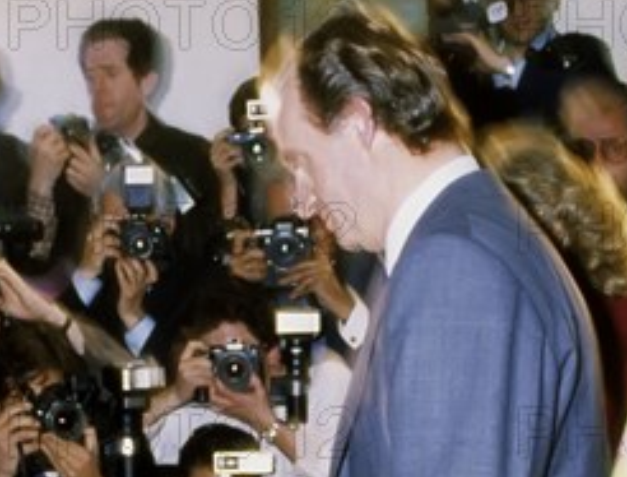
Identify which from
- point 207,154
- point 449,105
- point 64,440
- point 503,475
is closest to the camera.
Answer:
point 503,475

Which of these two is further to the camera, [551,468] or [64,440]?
[64,440]

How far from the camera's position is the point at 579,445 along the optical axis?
1.22 meters

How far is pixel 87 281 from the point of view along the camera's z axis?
368 centimetres

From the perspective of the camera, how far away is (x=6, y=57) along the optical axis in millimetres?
4313

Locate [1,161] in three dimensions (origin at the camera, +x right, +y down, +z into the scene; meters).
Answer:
(-0.89, -0.22, 3.86)

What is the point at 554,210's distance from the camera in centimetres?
215

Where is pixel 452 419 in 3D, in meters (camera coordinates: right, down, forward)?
(0.11, 0.15, 1.10)

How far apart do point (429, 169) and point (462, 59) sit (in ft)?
7.62

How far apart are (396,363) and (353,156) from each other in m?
0.30

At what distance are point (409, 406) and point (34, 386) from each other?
7.93ft

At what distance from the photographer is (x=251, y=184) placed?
12.1 feet

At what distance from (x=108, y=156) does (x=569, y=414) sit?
265 cm

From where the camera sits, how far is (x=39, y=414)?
3.34 meters

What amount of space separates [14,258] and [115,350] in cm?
37

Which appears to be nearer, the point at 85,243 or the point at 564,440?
the point at 564,440

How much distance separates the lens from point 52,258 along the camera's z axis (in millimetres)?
3725

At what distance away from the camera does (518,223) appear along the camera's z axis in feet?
4.12

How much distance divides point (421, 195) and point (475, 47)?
2323mm

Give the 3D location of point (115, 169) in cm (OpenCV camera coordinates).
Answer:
(-54, -19, 370)

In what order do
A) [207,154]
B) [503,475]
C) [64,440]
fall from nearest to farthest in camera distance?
[503,475] → [64,440] → [207,154]

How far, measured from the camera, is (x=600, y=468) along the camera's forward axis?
4.07ft
